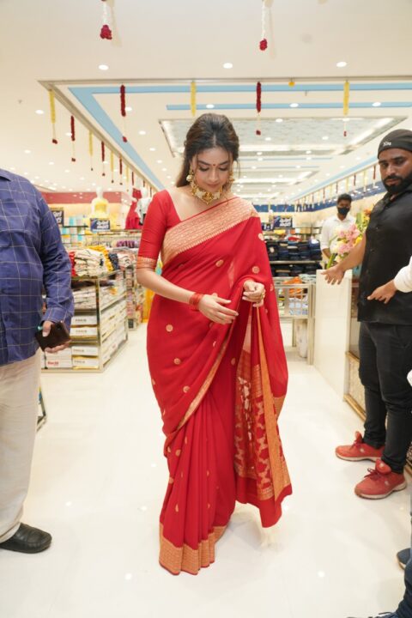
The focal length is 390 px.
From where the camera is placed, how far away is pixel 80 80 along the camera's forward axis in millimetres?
4777

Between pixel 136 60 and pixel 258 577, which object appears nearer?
pixel 258 577

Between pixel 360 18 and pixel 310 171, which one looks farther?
pixel 310 171

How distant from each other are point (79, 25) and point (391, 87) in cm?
441

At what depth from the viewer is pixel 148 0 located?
3564 mm

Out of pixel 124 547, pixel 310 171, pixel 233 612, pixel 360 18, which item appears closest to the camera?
pixel 233 612

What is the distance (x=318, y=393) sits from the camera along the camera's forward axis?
11.2ft

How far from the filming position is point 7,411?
5.01 ft

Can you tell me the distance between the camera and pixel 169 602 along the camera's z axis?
54.7 inches

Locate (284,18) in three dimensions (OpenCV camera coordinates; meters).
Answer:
(0.77, -2.86, 3.88)

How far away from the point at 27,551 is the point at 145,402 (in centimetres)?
165

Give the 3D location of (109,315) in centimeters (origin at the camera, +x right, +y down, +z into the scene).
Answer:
(-104, 7, 425)

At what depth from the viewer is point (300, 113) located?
6.98 metres

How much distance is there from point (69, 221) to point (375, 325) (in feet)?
44.2

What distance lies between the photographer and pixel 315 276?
4.52m

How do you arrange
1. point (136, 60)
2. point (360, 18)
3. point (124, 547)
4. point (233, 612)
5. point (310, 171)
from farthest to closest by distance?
point (310, 171), point (136, 60), point (360, 18), point (124, 547), point (233, 612)

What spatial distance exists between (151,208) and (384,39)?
14.2ft

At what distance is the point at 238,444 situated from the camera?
1.68 meters

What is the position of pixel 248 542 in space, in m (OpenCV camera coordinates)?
(0.18, 1.00, 1.68)

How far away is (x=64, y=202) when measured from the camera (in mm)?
17969

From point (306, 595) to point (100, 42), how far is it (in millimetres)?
5129

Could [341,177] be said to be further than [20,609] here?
Yes

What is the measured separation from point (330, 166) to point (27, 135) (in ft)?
27.9
